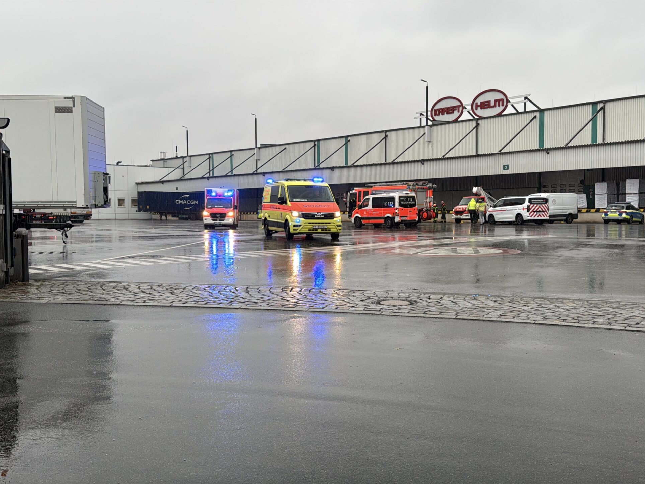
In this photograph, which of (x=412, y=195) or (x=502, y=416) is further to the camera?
(x=412, y=195)

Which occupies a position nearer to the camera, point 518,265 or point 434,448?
point 434,448

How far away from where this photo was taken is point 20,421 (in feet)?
16.0

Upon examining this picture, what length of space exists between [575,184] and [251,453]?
4970 centimetres

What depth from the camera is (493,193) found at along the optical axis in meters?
54.6

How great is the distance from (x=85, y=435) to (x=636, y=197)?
48.0 metres

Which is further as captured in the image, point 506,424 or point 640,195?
point 640,195

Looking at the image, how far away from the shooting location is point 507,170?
49993 mm

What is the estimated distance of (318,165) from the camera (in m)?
67.3

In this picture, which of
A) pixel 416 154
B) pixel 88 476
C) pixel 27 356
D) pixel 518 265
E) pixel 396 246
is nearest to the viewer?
pixel 88 476

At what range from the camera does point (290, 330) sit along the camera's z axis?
8.14m

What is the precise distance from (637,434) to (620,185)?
4702cm

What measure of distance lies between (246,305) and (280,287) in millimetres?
2076

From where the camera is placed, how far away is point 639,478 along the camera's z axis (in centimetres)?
374

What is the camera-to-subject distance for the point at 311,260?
57.9 ft

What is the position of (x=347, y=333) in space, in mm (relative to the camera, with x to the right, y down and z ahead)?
(286, 1060, 7917)

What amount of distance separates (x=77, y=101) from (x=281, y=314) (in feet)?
38.8

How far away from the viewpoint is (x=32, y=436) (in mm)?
4576

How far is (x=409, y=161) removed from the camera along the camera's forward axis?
56451 millimetres

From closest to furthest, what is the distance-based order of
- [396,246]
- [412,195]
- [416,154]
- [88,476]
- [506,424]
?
[88,476] → [506,424] → [396,246] → [412,195] → [416,154]

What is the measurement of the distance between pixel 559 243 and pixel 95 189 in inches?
583

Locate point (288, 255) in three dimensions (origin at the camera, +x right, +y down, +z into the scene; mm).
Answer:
(-945, 388, 19188)

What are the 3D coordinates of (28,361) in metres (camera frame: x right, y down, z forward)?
(-2.79, 1.14, 6.67)
